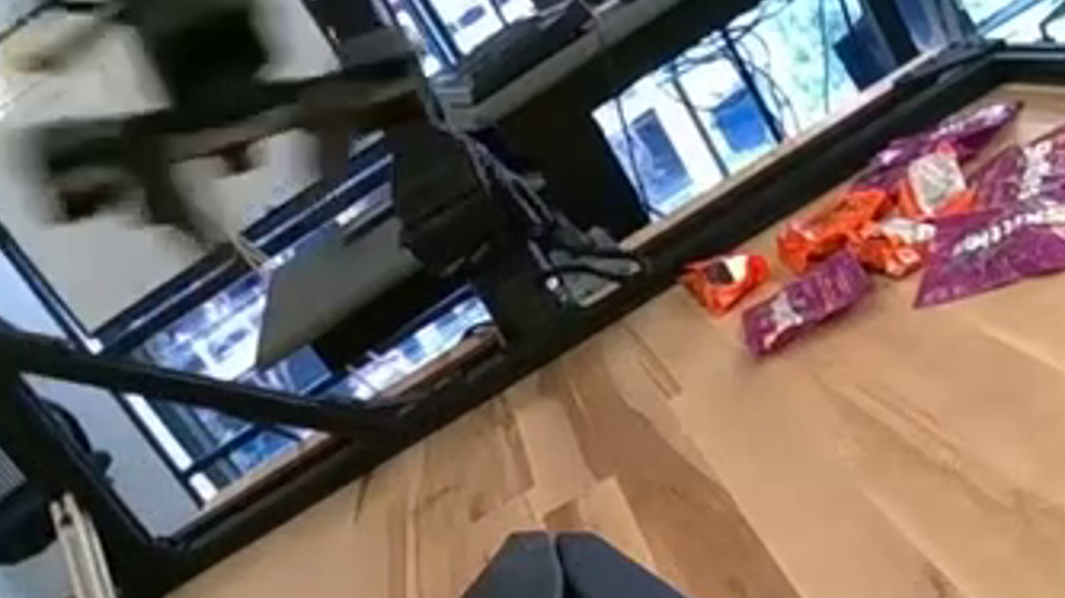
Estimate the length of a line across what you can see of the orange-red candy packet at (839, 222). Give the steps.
Physical size ≈ 7.6 cm
Opposite edges: (780, 258), (890, 193)
Apparent size = √((890 - 780)² + (258 - 193)²) = 128 px
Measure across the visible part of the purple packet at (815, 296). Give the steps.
Physical size ≈ 7.5 cm
Opposite edges: (746, 342), (861, 267)
Apparent size = √((861 - 746)² + (342 - 267)²) = 137 px
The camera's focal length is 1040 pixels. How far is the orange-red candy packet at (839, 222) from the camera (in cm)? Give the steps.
Distance = focal length · physical size / apparent size = 1040 · 7.6 / 128 = 61.8 cm
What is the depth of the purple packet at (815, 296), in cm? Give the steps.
Distance = focal length · physical size / apparent size = 1040 · 7.5 / 137 = 56.9 cm
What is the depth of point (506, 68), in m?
1.112
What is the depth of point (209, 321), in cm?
348.7
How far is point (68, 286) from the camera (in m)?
3.400
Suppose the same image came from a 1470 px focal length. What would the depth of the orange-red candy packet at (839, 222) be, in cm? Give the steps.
Distance = focal length · physical size / apparent size = 1470 · 7.6 / 128 = 87.3 cm
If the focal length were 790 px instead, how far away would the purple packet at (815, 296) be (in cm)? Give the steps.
Distance = focal length · physical size / apparent size = 790 · 7.5 / 137 = 43.2 cm
